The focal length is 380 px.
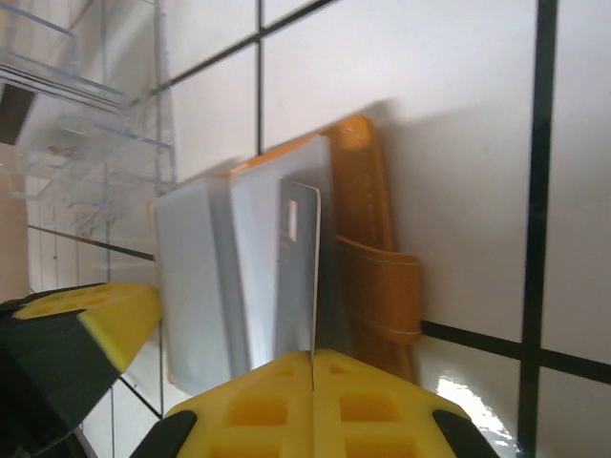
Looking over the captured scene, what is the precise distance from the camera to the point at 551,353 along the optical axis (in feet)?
0.262

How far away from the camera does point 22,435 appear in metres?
0.167

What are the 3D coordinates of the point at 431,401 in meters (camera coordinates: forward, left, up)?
(0.066, -0.022, -0.030)

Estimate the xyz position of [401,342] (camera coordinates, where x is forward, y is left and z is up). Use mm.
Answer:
(99, -25, -29)

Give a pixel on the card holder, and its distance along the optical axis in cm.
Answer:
(368, 239), 10.5 cm

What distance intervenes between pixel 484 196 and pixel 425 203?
15mm

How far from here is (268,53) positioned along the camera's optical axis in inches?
5.68

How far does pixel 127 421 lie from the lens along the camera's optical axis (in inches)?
11.03

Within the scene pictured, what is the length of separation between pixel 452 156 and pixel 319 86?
2.14 inches

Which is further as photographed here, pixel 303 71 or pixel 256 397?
pixel 303 71

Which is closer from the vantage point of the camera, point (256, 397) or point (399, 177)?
point (256, 397)

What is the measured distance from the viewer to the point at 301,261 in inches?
4.27

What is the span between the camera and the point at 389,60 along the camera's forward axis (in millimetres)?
106

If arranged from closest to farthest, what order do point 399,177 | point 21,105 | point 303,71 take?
point 399,177
point 303,71
point 21,105

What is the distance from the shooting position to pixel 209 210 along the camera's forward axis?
150 mm

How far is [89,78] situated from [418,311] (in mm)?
339

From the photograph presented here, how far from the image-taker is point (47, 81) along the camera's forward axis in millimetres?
170

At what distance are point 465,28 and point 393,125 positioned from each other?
28 millimetres
